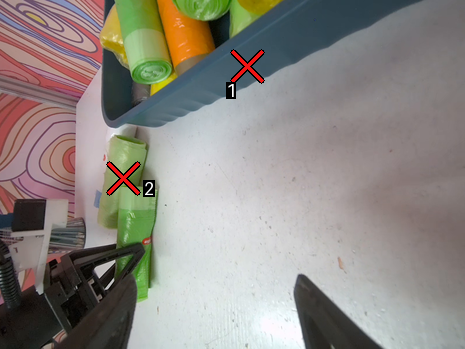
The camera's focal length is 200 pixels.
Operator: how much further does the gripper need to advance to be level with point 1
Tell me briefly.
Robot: Point 1 is 3.8 inches ahead.
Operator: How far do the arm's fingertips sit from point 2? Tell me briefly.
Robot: I'd put it at 9.4 inches.
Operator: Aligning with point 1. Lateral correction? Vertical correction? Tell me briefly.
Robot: 0.9 inches right and 3.5 inches up to line up with point 1.
